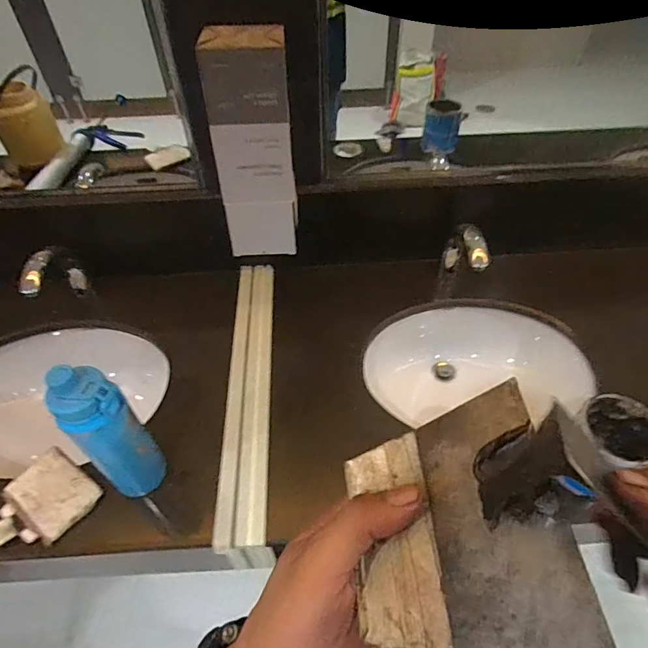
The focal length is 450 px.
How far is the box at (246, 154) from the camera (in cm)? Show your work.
Opposite edges: (239, 26), (256, 256)
Real size ≈ 38.9 cm
Size in pixels = √((256 − 239)² + (256 − 26)²) = 231 px
Depth = focal length × real size / size in pixels = 450 × 38.9 / 231 = 75.8 cm
